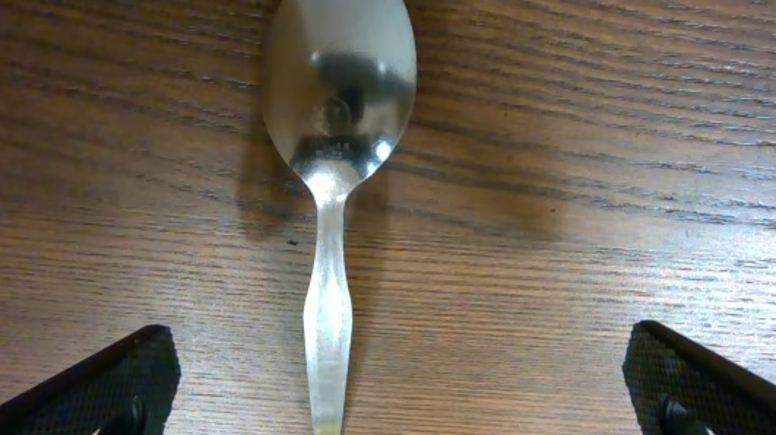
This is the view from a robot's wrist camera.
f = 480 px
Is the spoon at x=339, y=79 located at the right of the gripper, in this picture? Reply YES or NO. NO
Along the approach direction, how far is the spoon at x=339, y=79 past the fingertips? 0.4 inches from the fingertips.
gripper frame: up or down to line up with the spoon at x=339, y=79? Go up.
